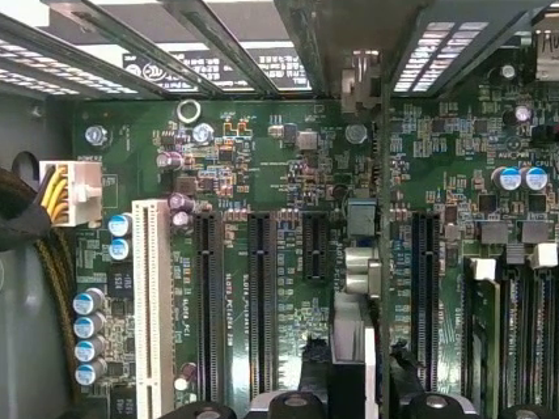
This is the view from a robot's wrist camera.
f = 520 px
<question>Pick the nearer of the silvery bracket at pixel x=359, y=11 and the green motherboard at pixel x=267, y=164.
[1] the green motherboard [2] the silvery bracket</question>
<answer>2</answer>
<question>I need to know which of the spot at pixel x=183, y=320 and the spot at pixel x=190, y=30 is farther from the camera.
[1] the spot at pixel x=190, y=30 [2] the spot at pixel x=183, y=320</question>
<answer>2</answer>
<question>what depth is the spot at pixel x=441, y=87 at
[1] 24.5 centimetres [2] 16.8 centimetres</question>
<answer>2</answer>
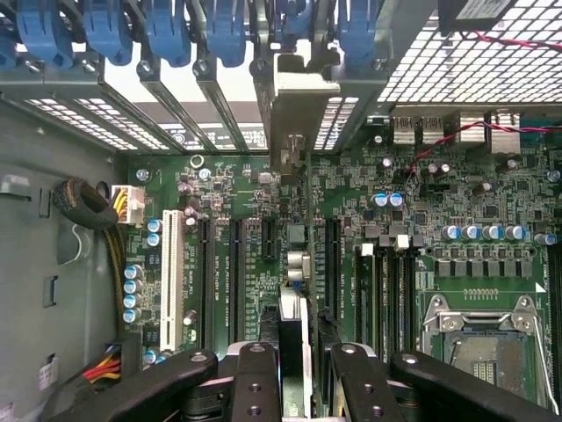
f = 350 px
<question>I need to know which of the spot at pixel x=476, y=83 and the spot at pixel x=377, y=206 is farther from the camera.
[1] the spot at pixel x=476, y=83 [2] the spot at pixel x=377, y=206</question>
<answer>2</answer>
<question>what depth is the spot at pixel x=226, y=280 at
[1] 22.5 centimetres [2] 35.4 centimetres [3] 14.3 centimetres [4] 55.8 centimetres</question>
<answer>1</answer>
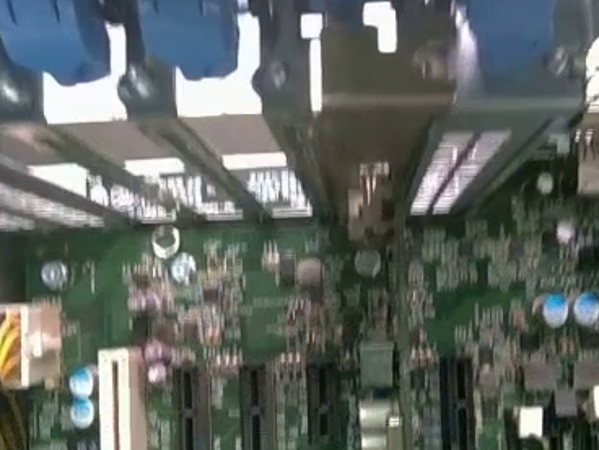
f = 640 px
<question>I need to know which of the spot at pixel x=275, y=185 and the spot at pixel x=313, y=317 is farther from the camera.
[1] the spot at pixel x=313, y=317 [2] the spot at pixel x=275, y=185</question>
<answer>1</answer>
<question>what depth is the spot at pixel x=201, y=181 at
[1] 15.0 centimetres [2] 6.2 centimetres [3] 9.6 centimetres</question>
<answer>1</answer>
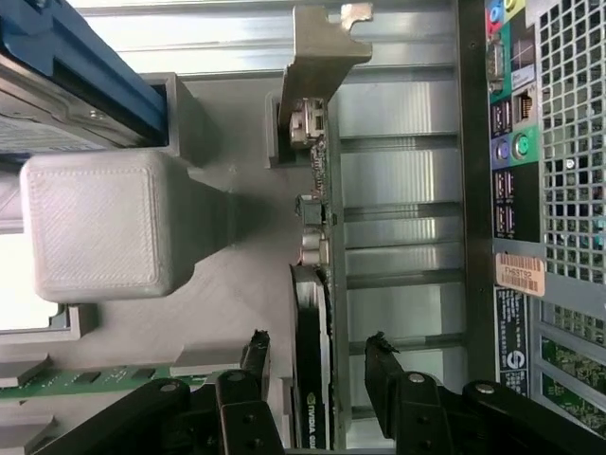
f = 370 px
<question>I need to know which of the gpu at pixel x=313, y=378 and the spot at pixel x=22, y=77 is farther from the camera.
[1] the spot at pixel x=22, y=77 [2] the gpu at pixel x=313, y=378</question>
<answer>2</answer>
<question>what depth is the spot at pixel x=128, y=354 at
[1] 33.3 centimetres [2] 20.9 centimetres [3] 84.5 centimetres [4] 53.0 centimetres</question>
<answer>2</answer>
